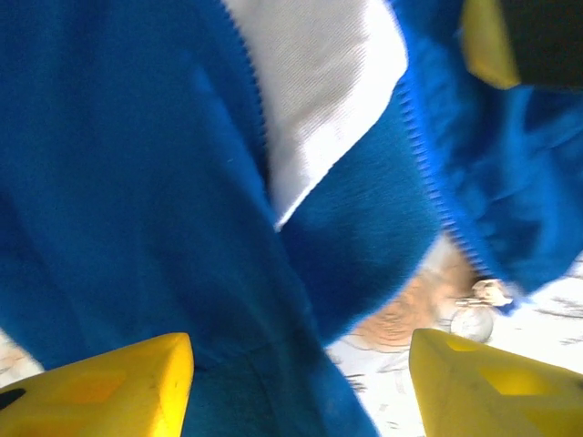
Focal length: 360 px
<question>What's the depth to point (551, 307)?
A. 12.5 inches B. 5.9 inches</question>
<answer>B</answer>
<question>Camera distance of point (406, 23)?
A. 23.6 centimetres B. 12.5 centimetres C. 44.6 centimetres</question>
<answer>B</answer>
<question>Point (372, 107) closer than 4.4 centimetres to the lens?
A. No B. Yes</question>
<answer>A</answer>
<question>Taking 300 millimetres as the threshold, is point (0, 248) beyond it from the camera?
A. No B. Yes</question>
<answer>A</answer>
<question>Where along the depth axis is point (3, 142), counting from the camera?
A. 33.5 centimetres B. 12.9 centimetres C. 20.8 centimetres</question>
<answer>B</answer>
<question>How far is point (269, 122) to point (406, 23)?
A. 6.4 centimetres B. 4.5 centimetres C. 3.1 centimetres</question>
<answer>A</answer>
